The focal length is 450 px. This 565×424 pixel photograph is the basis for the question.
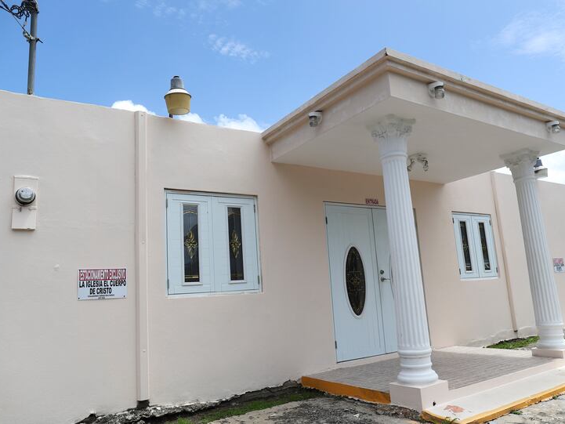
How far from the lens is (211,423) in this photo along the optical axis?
4915mm

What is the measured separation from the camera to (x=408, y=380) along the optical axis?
471 centimetres

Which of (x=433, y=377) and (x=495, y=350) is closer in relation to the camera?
(x=433, y=377)

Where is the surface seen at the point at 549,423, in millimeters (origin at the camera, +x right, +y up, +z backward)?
(2456, -1944, -4142)

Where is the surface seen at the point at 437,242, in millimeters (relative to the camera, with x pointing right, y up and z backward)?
(2879, -567, -8394)

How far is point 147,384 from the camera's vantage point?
5059mm

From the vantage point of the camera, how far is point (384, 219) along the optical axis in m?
7.81

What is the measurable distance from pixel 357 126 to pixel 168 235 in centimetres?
266

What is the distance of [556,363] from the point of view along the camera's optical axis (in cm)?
614

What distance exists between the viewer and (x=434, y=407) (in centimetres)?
453

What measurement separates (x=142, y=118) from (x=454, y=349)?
20.0ft

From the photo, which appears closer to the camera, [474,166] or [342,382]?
[342,382]

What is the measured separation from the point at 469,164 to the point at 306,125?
3153 millimetres

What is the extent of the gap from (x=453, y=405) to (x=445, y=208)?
15.9ft

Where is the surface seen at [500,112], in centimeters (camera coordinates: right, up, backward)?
(284, 130, -589)

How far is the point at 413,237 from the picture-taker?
5033 millimetres

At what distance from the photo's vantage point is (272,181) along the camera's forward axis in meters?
6.57

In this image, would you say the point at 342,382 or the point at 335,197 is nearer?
the point at 342,382

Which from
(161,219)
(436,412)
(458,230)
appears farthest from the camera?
(458,230)

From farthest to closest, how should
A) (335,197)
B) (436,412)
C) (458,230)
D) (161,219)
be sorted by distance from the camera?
(458,230), (335,197), (161,219), (436,412)

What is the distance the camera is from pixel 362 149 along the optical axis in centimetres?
635

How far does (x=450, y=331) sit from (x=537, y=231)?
7.95 feet

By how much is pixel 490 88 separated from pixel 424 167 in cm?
155
